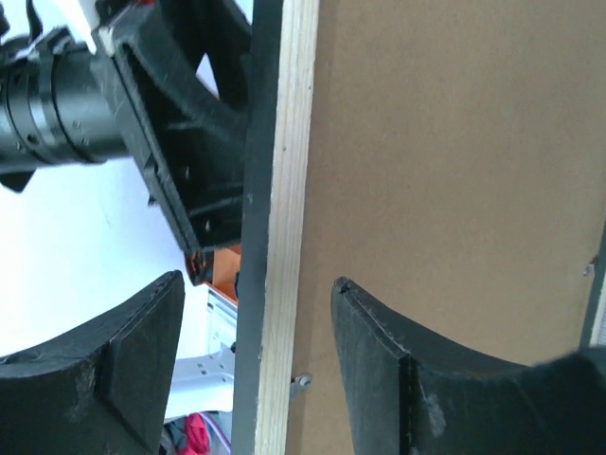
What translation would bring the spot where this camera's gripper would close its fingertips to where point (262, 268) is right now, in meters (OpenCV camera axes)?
(0.002, -0.005, 0.004)

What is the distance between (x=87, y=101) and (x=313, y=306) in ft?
0.451

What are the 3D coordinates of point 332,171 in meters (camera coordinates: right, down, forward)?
(0.012, -0.024, 0.180)

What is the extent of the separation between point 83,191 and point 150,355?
638 millimetres

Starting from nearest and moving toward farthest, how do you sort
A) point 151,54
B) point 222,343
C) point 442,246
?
1. point 151,54
2. point 442,246
3. point 222,343

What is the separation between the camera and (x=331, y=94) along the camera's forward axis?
0.173 meters

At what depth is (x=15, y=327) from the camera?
24.31 inches

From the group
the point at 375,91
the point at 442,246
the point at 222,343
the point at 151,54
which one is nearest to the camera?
the point at 151,54

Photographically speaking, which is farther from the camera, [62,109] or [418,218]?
[418,218]

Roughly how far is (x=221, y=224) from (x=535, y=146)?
22.3 centimetres

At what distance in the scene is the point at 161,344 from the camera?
4.44 inches

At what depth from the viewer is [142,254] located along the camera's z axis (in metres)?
0.740

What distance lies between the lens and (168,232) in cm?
76.4

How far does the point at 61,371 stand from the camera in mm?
57

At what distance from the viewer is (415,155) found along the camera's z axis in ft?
0.705

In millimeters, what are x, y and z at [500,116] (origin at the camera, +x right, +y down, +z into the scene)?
(118, -67, 258)

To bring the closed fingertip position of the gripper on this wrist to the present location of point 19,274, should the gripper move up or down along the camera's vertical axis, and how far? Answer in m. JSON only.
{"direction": "down", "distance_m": 0.055}

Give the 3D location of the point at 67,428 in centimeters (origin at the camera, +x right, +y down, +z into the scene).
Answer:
(-3.6, 3.1, 5.9)

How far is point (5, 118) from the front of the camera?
0.595 ft

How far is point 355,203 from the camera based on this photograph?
19.2 cm

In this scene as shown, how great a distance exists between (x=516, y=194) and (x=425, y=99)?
11.5cm

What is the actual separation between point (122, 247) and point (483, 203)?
62.8cm

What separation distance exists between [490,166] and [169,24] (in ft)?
0.653

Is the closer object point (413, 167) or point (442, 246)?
point (413, 167)

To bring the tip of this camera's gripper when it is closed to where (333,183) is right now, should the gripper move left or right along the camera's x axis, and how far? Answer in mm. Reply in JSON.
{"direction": "right", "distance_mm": 30}

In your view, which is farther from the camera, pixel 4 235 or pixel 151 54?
pixel 4 235

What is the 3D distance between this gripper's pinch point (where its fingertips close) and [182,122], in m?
0.066
